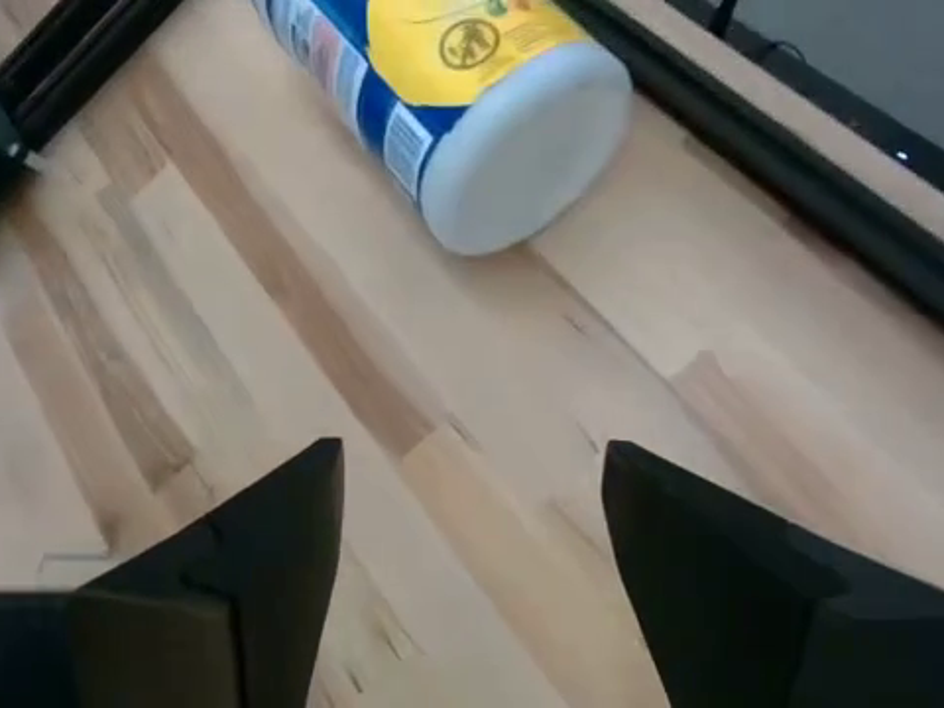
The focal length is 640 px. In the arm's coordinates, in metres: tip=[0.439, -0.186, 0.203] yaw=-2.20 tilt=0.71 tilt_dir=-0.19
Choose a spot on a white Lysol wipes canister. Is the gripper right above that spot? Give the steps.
White Lysol wipes canister: at (480, 95)
Spot straight below the gripper: (591, 511)
Gap right in the image ~ -0.020 m
Gap up in the image ~ 0.150 m
Image right, in the arm's axes = (cos(yaw), sin(yaw)) = (cos(-2.20), sin(-2.20)) = (-0.589, -0.808)
Image up, in the arm's axes = (-sin(yaw), cos(yaw)) = (0.808, -0.589)
Move = gap right * image right + gap up * image up = -0.020 * (-0.589, -0.808) + 0.150 * (0.808, -0.589) = (0.133, -0.072) m
Target = tip + move = (0.439, -0.186) + (0.133, -0.072) = (0.572, -0.258) m
Distance to move = sqrt(0.133**2 + (-0.072)**2) = 0.151 m
Lined up (within 0.02 m)? 0.151 >= 0.02, so no
